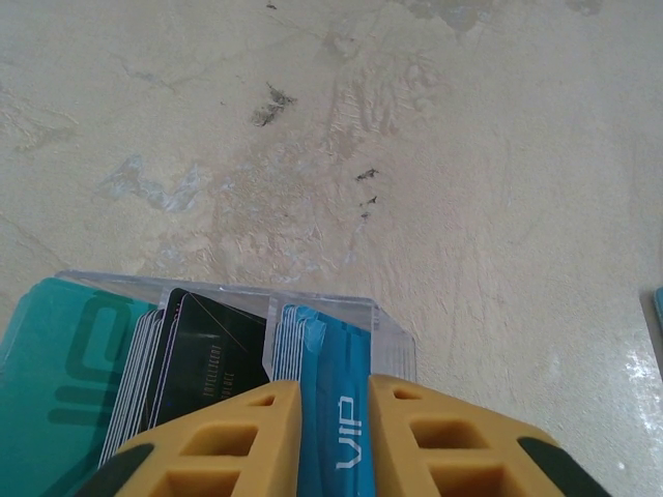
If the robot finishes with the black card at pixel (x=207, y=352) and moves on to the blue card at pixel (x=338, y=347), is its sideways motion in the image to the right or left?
right
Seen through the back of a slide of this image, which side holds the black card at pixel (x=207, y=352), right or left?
right
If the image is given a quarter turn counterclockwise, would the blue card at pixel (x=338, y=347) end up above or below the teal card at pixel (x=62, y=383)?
above
